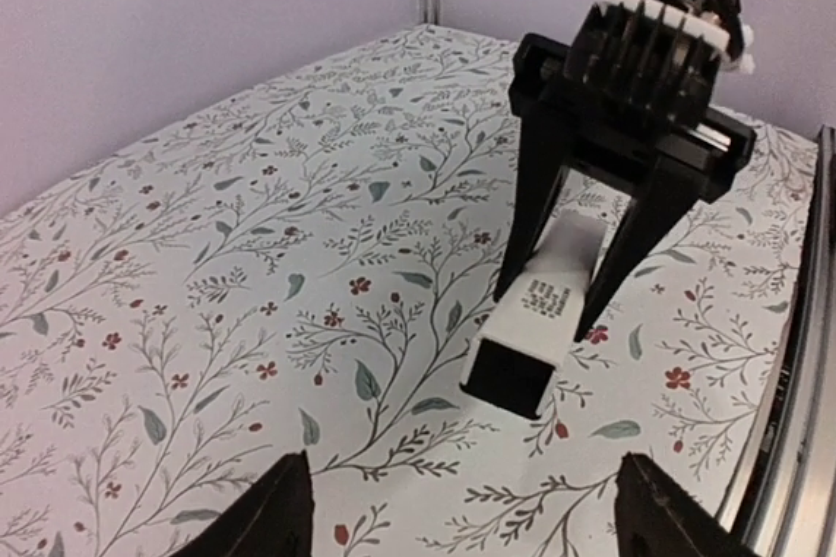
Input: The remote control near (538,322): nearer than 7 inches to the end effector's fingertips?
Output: yes
